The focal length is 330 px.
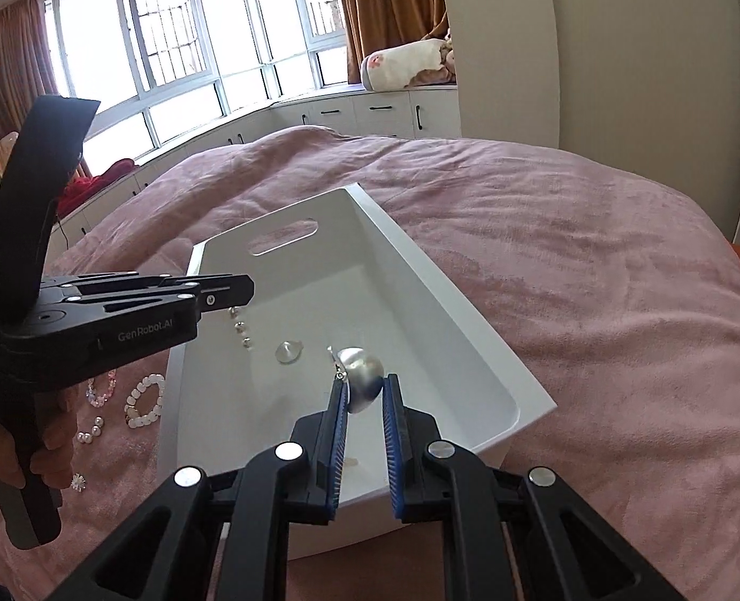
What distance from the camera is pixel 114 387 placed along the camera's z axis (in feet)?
0.96

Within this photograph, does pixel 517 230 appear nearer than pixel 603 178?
Yes

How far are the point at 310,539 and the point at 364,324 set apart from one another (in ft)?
0.68

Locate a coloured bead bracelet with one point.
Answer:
(99, 392)

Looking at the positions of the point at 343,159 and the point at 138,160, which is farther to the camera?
the point at 138,160

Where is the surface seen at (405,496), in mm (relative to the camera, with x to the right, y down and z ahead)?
(8, 45, 65)

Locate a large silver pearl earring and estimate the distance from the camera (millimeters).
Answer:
(362, 373), 121 millimeters

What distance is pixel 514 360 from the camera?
136 millimetres

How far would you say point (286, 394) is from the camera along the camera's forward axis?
26.9cm

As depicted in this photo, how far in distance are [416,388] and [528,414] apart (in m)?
0.14

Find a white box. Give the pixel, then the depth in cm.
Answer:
[451,311], 16.7 cm

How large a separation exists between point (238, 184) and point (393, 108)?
122.6 cm

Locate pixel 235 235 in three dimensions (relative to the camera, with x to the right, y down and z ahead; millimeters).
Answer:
(-139, -68, 318)

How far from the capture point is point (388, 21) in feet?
5.02

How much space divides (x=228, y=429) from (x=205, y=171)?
918 millimetres

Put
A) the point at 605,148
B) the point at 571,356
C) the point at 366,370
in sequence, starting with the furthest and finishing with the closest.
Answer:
the point at 605,148, the point at 571,356, the point at 366,370

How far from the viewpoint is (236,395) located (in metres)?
0.25

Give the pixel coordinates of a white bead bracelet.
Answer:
[144,401]

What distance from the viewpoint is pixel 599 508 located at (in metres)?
0.14

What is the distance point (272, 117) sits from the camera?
6.488 feet

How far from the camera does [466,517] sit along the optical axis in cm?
5.3
